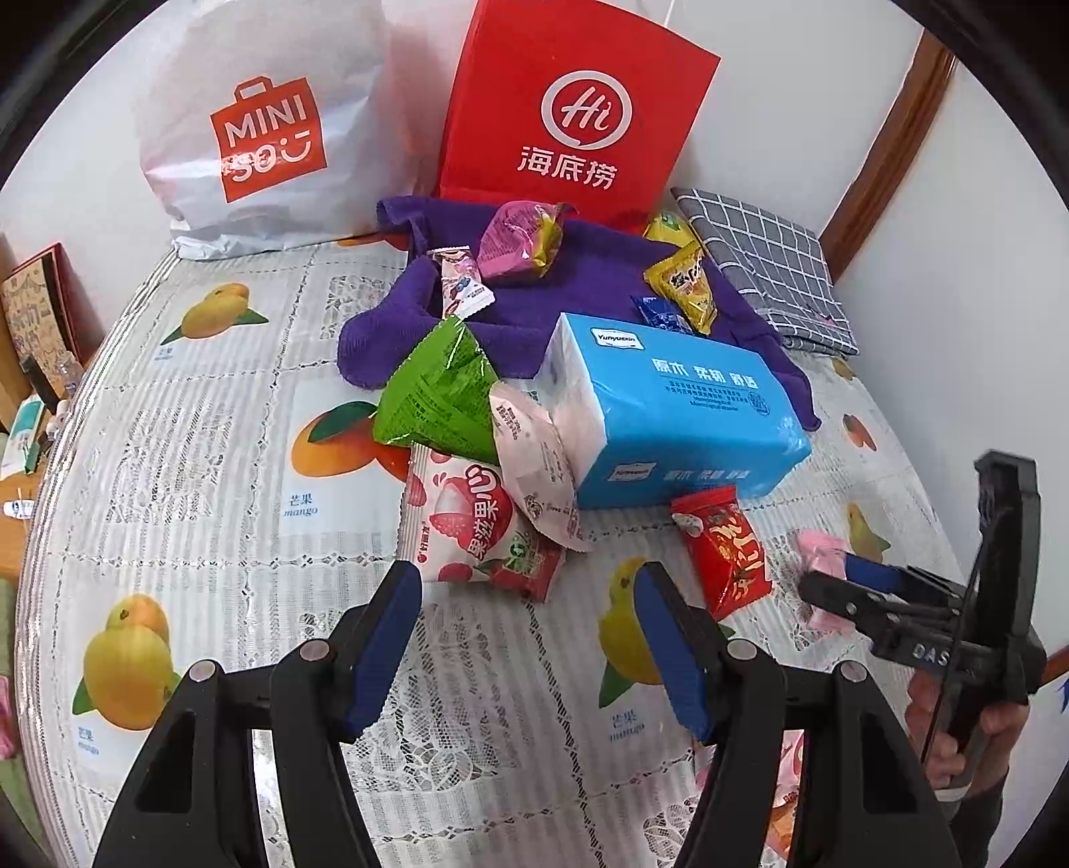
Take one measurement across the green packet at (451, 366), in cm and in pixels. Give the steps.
True span ≈ 6.2 cm
Opposite edges: (434, 449), (461, 318)
Span in the image = sqrt((461 - 434)^2 + (449 - 318)^2) = 134 px
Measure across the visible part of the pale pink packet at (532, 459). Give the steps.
True span ≈ 7.1 cm
Opposite edges: (516, 387), (552, 541)
Span in the image = sqrt((552 - 516)^2 + (541 - 387)^2) = 158 px
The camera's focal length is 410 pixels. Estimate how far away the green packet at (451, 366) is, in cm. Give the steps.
Depth = focal length * true span / span in the image = 410 * 6.2 / 134 = 19.0 cm
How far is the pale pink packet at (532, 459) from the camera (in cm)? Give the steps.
Depth = focal length * true span / span in the image = 410 * 7.1 / 158 = 18.4 cm
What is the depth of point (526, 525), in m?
0.173
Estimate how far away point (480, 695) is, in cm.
14.2
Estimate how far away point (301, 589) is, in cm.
14.8
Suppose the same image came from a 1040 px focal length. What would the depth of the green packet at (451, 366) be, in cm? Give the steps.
Depth = focal length * true span / span in the image = 1040 * 6.2 / 134 = 48.1 cm
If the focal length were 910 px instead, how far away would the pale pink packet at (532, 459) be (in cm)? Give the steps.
Depth = focal length * true span / span in the image = 910 * 7.1 / 158 = 40.9 cm
